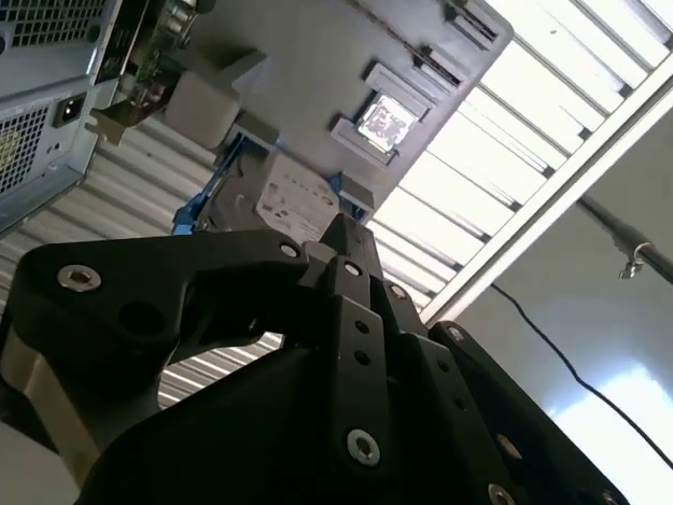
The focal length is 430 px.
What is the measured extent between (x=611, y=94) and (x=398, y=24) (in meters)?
0.18

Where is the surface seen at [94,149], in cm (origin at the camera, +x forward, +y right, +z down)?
(35.2, -20.3, -8.7)

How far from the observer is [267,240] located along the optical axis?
10.9 centimetres

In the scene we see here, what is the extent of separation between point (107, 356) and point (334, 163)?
0.31 metres

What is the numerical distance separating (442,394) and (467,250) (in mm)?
349

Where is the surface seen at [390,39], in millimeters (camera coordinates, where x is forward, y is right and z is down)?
(306, 39, -154)

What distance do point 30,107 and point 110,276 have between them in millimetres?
215

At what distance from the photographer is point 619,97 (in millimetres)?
336

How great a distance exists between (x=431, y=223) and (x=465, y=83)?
0.13 m

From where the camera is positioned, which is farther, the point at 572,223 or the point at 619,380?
the point at 619,380

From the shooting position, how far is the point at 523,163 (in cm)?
36.4

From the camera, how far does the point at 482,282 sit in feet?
1.40

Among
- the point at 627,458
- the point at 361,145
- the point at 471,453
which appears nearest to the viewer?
the point at 471,453

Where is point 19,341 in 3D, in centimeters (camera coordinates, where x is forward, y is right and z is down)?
(6.9, -5.2, 1.5)

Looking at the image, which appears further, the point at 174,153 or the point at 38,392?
the point at 174,153

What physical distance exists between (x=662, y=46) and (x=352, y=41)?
0.23 m

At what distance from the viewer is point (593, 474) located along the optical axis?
3.22 inches

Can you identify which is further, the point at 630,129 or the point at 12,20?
the point at 630,129

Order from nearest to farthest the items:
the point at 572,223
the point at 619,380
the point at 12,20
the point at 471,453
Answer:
the point at 471,453, the point at 12,20, the point at 572,223, the point at 619,380

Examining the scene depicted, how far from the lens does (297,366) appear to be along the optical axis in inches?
3.28

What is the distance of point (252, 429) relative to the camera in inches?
2.60

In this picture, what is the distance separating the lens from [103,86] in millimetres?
323

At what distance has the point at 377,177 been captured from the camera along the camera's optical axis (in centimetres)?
36.3
